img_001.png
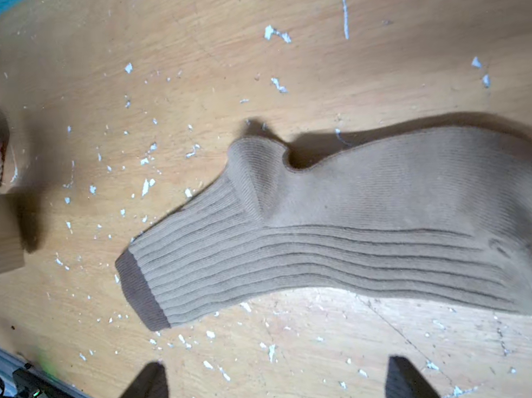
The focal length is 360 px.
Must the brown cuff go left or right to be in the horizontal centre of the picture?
right
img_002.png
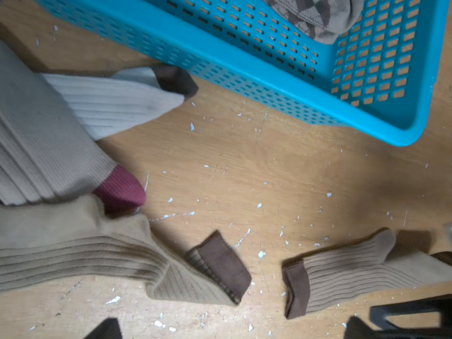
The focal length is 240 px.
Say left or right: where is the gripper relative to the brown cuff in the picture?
left
